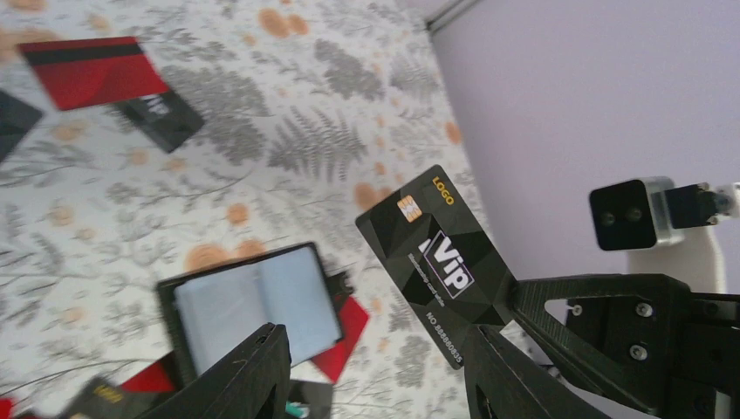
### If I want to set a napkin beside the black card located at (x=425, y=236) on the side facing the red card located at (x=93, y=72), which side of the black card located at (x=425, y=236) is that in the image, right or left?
left

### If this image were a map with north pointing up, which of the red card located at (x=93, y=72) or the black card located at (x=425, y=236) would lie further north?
the red card

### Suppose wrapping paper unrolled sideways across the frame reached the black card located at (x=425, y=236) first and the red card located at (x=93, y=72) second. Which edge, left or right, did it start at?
right

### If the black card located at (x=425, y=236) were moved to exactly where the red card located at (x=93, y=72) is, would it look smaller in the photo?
yes

